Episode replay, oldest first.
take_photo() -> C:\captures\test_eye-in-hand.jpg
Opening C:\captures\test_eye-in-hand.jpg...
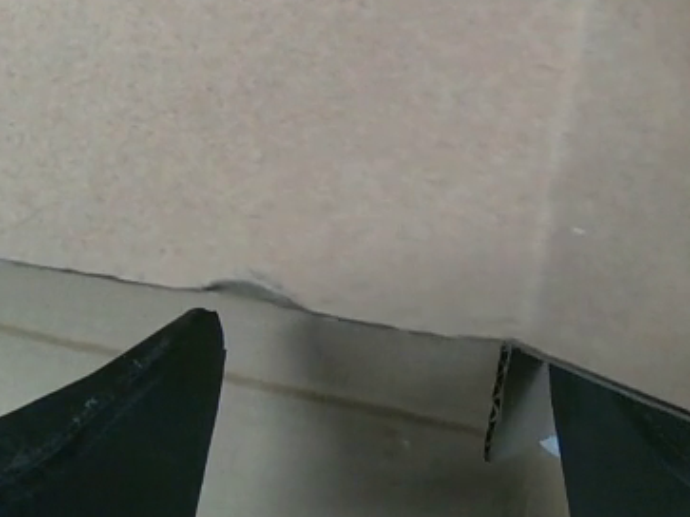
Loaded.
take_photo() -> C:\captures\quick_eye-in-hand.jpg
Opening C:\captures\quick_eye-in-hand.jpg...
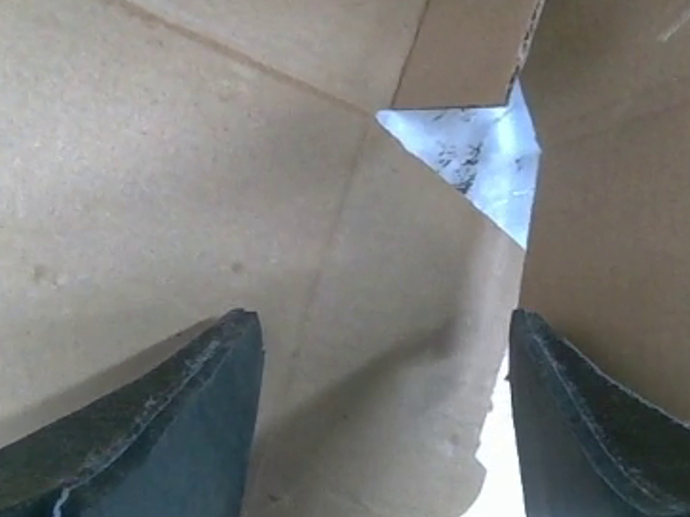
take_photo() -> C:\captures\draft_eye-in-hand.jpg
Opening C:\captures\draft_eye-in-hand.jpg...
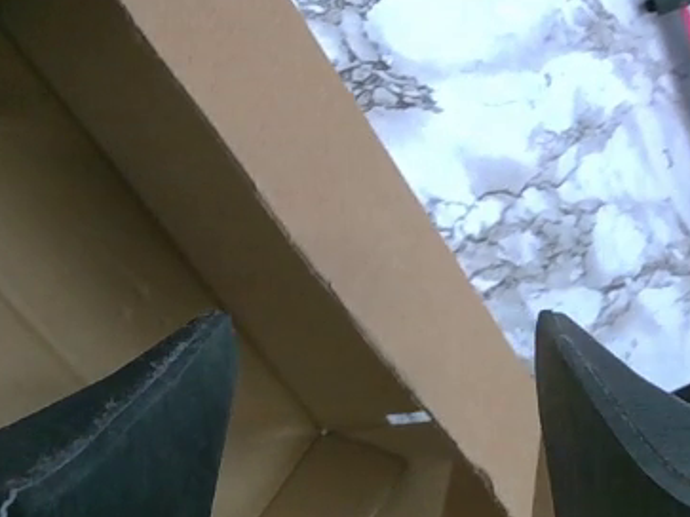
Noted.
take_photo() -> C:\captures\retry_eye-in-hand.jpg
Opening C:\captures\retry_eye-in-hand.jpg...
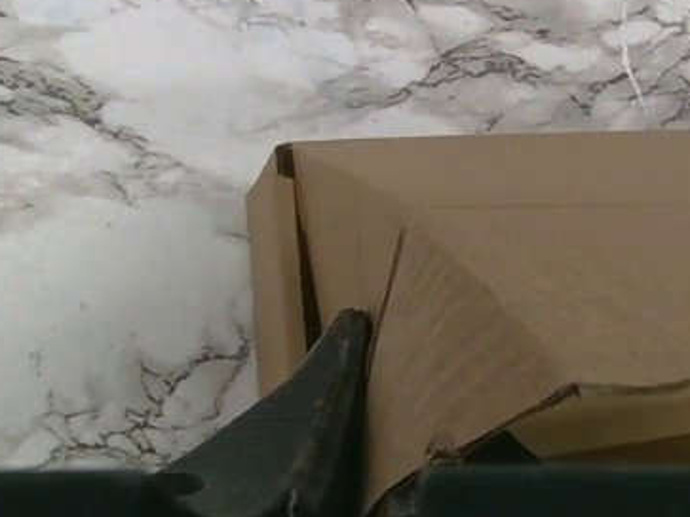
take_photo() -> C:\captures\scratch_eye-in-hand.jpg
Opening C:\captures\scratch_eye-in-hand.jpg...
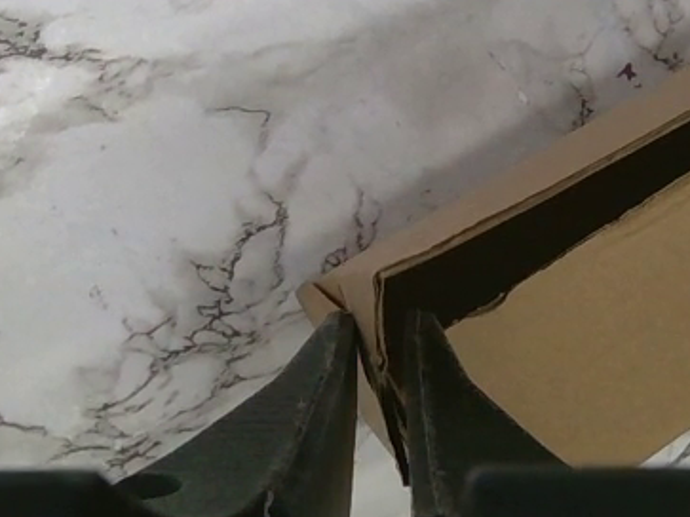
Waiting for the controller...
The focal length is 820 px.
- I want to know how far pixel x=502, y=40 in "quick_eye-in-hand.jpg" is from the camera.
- Pixel x=502, y=40 in "quick_eye-in-hand.jpg" sits about 0.139 m away.
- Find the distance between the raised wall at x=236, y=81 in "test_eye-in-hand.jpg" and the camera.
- 0.083 m or so.
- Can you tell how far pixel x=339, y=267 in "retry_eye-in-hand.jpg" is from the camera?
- It's roughly 0.169 m from the lens.
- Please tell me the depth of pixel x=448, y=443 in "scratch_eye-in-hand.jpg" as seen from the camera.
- It's about 0.086 m away.
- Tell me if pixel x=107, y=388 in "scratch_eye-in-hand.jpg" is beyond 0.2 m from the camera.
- yes
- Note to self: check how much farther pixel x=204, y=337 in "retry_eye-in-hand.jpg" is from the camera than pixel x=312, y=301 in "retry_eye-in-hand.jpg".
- 0.045 m, approximately.
